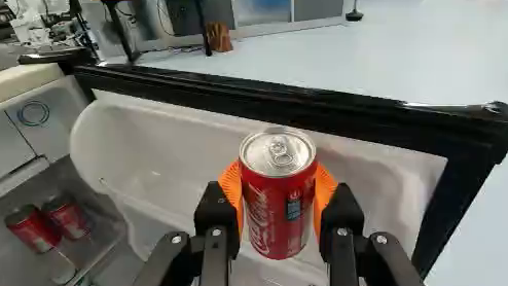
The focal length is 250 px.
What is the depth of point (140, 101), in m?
0.287
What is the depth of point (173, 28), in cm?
320.7
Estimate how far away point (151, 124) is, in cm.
30.1
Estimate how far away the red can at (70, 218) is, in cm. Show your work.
True span: about 10.6 cm
Edge pixels: (52, 197), (84, 235)
Span in pixels = sqrt((84 - 52)^2 + (235 - 197)^2) = 50 px
Depth = focal length * true span / span in pixels = 250 * 10.6 / 50 = 53.0 cm
